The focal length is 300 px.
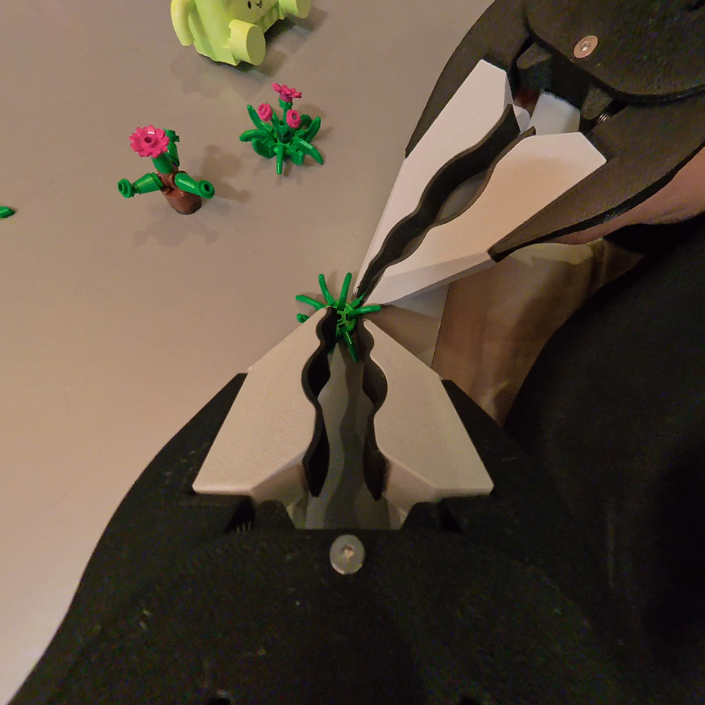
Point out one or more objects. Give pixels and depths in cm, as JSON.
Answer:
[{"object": "lime toy", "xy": [232, 30], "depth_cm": 15.9}, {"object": "spiky stem", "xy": [343, 314], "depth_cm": 14.8}]

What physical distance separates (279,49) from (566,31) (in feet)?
0.570

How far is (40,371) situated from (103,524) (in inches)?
2.92

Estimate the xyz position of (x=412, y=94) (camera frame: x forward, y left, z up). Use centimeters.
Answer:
(19.3, -3.9, 16.8)

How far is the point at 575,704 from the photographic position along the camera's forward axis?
3.7 cm

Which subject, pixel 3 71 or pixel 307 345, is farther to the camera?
pixel 3 71

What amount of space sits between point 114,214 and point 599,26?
209mm

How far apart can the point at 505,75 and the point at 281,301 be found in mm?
127

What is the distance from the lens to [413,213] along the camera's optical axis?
0.126 metres

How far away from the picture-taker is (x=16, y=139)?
0.155 meters

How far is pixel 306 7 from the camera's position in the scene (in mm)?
179

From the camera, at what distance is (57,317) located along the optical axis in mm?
139

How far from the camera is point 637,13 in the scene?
84 millimetres

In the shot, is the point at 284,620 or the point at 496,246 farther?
the point at 496,246

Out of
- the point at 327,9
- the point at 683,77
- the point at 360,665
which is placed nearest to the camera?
the point at 360,665

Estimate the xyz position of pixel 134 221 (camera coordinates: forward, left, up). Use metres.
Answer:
(0.153, 0.113, 0.068)

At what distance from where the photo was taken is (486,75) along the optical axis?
0.110 metres

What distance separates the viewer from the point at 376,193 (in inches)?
6.86
